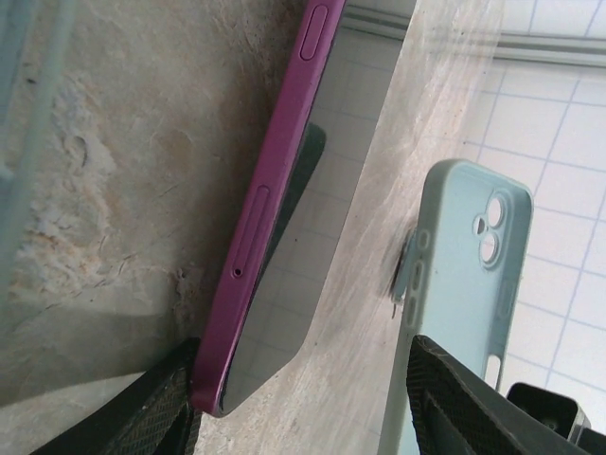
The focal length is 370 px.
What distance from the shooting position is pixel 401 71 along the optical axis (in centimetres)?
17.9

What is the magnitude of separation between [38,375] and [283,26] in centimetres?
8.8

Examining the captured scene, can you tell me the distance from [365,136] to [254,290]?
0.351ft

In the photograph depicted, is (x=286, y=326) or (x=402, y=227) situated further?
(x=402, y=227)

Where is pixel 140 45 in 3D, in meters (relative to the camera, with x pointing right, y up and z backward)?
(-0.026, 0.030, -0.059)

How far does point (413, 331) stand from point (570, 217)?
51.9 cm

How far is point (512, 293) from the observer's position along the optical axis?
18.4cm

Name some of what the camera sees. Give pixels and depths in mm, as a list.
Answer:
- purple phone (275, 190): 73 mm

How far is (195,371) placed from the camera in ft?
0.255

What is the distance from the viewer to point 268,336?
132mm

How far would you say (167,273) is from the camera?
79 millimetres

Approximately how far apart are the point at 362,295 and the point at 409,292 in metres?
0.097

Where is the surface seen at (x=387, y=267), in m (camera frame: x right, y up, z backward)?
(0.068, -0.030, -0.293)

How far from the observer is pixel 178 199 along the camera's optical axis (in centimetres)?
7.6

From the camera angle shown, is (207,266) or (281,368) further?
(281,368)

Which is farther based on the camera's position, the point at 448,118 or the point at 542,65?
the point at 542,65

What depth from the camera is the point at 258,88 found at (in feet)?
0.289

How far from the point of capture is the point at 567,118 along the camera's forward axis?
1.783 ft
